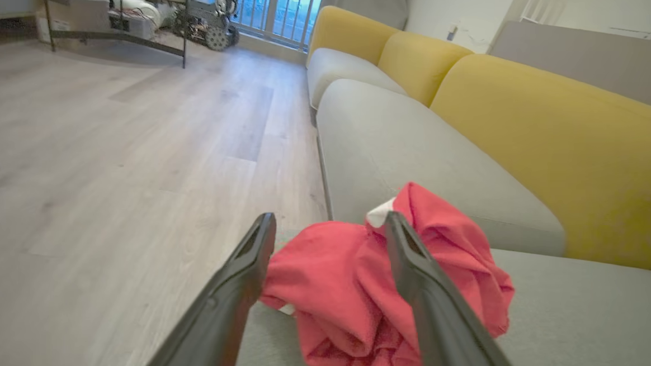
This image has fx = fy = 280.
Compared with the surface at (58, 288), is the surface at (633, 66) closer to the camera? (yes/no)
no
Find the depth of the surface at (80, 258). I need it in cm. Tell me briefly.
That's 64.3 centimeters.
How do the surface at (368, 193) and the surface at (190, 23) compare, which is closer to the camera? Tell me briefly.
The surface at (368, 193), it seems.
Camera-wise, the surface at (15, 270) or the surface at (120, 113), which is closer? Tell me briefly.
That's the surface at (15, 270).
Estimate the true distance between the surface at (58, 288) and the surface at (190, 23). I need it in cm. Tell me briefly.
Around 293.6 centimeters, point to point.
